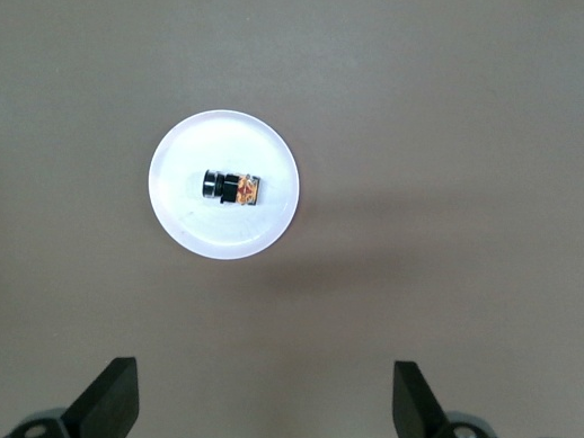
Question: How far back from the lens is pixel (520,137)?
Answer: 52.8 centimeters.

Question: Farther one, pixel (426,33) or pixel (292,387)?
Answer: Pixel (292,387), I'd say.

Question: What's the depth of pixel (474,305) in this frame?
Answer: I'd estimate 56.7 centimeters.

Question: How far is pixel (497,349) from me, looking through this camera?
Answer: The depth is 57.6 centimeters.

